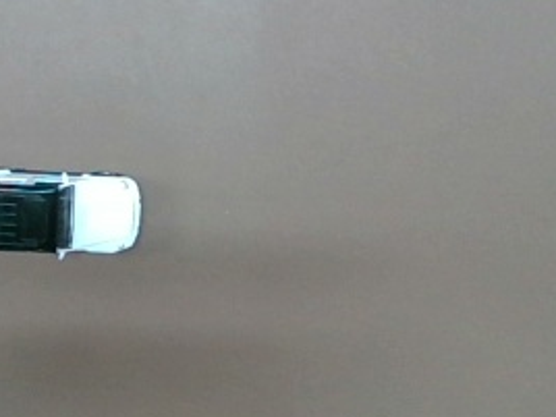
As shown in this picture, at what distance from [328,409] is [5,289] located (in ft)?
0.797

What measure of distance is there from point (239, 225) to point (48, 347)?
0.517 ft

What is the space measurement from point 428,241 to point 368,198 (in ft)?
0.175

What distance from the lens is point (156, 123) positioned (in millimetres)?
540

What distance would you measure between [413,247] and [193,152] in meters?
0.168

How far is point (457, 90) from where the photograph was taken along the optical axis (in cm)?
57.2

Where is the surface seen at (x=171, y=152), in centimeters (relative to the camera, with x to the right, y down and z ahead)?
(-7.3, -3.8, 54.5)

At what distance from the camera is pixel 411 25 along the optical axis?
0.559 m

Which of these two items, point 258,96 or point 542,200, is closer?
point 258,96

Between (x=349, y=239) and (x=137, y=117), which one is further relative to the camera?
(x=349, y=239)

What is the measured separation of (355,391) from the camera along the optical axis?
1.948 ft

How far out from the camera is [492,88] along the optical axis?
0.576 metres

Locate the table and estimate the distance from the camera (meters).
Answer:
(40, 216), 0.492 meters

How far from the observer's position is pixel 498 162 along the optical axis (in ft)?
1.920

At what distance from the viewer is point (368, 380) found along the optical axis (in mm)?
594

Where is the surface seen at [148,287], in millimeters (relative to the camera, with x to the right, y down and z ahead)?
(-91, 54, 558)

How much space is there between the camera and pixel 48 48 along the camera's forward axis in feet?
1.705
